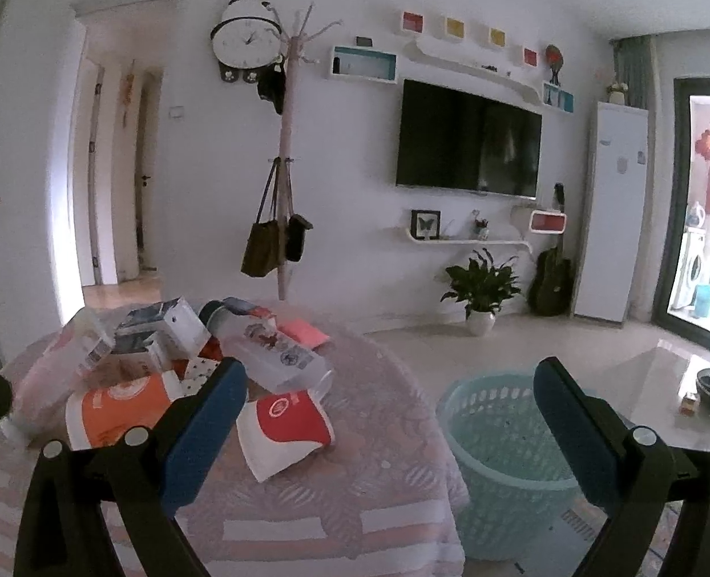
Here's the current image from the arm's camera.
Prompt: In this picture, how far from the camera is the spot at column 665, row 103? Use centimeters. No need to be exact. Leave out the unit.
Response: 170

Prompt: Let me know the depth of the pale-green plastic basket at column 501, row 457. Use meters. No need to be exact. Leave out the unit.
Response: 0.53

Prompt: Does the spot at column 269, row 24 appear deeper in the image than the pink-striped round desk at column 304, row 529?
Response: yes

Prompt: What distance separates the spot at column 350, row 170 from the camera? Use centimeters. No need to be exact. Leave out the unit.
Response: 184

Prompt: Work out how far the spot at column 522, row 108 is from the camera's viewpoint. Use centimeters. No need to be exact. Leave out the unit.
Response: 193

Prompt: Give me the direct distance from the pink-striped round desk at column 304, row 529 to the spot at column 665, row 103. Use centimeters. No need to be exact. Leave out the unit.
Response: 338

